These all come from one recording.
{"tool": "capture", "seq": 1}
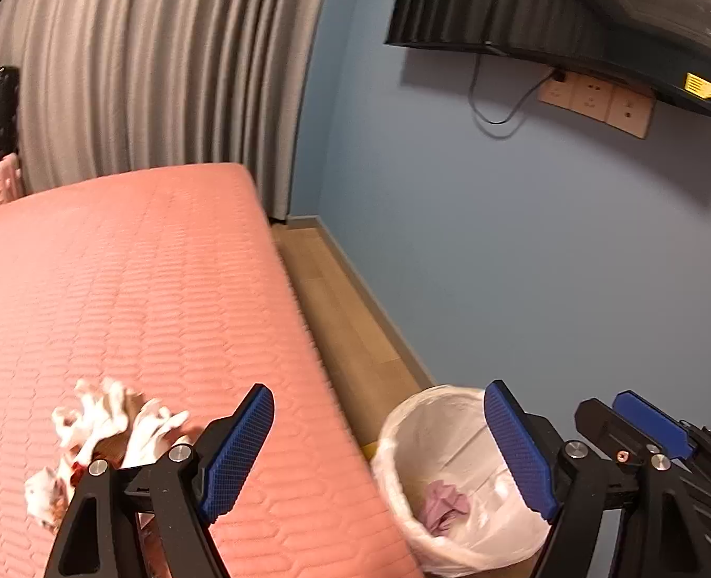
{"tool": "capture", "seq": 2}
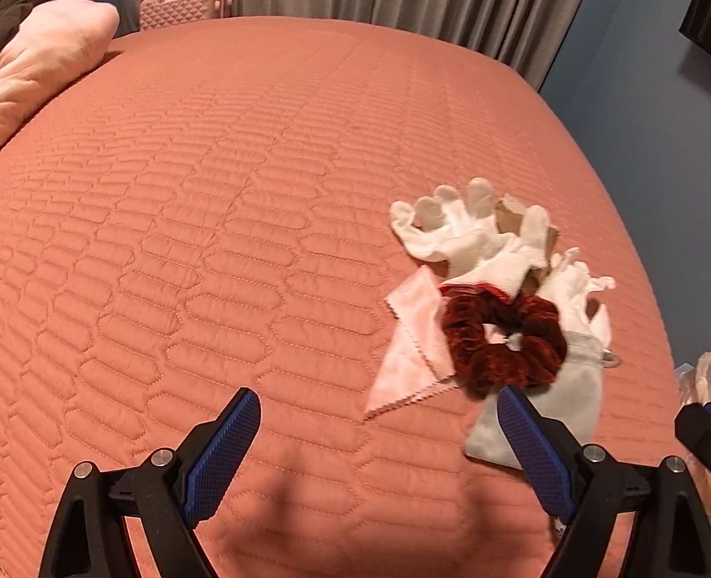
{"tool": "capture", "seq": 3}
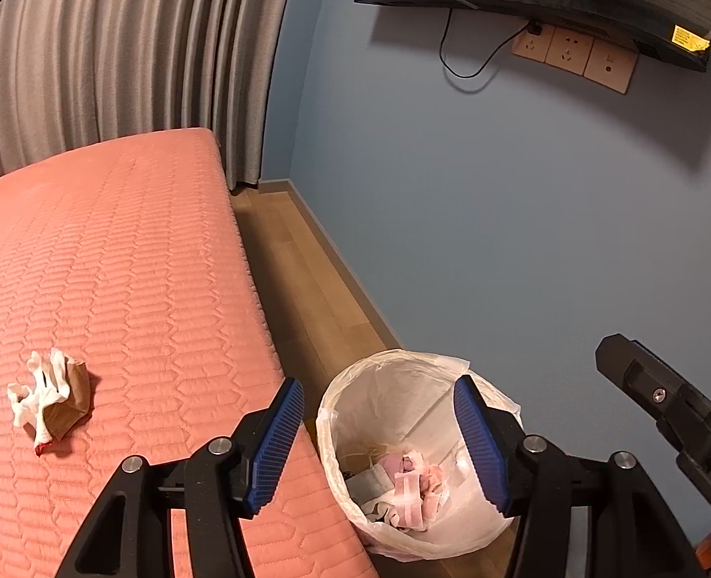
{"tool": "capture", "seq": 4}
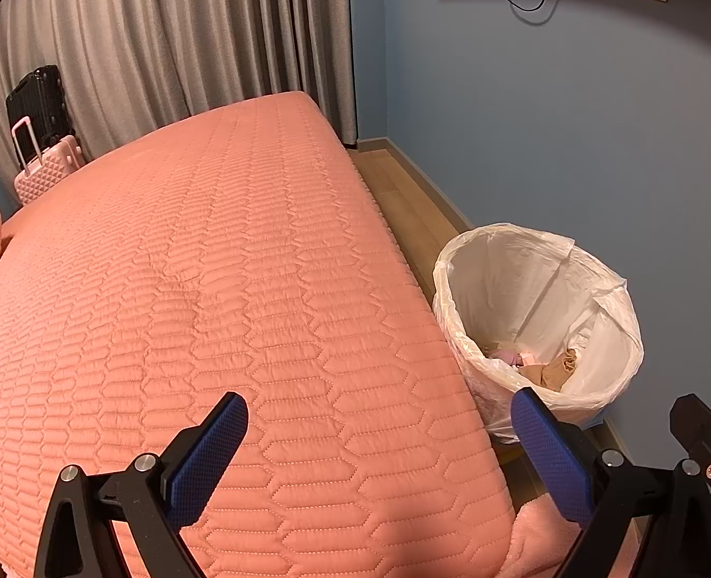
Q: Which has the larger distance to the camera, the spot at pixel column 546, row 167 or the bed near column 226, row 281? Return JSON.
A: {"result": "spot at pixel column 546, row 167"}
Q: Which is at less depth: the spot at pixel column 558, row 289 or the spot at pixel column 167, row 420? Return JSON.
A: {"result": "spot at pixel column 167, row 420"}
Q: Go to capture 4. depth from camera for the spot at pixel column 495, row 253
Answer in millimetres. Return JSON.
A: {"result_mm": 397}
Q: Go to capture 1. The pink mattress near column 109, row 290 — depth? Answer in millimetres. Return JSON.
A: {"result_mm": 456}
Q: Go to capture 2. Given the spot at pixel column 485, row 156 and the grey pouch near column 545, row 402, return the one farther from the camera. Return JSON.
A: {"result": "spot at pixel column 485, row 156"}
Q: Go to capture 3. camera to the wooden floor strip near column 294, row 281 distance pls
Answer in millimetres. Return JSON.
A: {"result_mm": 1231}
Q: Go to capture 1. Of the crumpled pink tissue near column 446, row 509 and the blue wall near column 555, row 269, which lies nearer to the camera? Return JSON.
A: {"result": "crumpled pink tissue"}
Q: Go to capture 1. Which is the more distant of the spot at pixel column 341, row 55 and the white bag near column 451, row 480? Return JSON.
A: {"result": "spot at pixel column 341, row 55"}
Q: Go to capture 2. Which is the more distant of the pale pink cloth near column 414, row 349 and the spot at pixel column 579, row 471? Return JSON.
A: {"result": "pale pink cloth near column 414, row 349"}
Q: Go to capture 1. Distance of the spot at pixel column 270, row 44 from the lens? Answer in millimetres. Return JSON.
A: {"result_mm": 1148}
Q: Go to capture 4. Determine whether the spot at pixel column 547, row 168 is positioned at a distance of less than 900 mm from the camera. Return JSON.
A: {"result": true}
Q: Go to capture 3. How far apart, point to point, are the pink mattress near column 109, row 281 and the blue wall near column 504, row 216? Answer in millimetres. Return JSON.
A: {"result_mm": 723}
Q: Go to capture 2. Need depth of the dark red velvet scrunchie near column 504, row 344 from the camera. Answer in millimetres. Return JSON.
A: {"result_mm": 175}
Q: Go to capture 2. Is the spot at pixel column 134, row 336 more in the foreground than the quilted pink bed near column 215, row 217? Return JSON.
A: {"result": true}
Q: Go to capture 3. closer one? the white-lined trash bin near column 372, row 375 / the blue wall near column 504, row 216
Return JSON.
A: {"result": "white-lined trash bin"}
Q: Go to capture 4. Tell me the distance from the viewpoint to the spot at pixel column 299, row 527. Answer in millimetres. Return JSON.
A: {"result_mm": 189}
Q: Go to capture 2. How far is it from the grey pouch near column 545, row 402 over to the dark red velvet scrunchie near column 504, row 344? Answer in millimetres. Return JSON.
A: {"result_mm": 44}
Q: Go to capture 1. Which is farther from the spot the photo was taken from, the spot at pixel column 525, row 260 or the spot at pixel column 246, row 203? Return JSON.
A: {"result": "spot at pixel column 246, row 203"}
